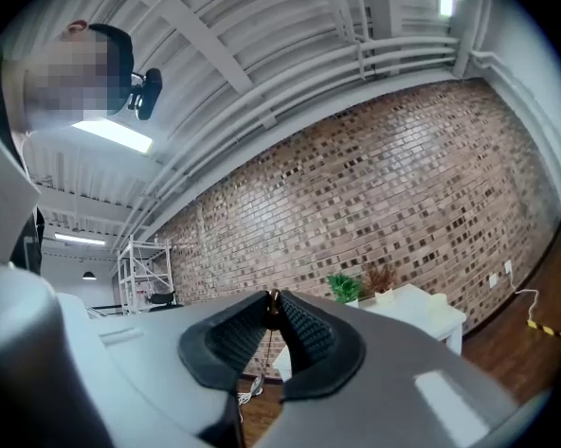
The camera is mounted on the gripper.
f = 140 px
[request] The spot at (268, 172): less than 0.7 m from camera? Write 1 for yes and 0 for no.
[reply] 0
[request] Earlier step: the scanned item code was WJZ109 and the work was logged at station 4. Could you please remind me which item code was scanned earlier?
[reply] The scanned item code was WJZ109.
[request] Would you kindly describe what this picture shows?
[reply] A black two-fingered gripper is held over a grey surface in a large room with a brick wall, a white table with plants, white shelving and a person partly visible at the upper left.
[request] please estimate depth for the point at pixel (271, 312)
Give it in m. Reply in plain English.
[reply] Somewhere near 0.1 m.
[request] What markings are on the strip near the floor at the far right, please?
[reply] Yellow and black stripes
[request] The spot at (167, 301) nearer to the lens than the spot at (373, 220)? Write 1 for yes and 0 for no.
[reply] 0
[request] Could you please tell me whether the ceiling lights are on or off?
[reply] The ceiling lights are on.
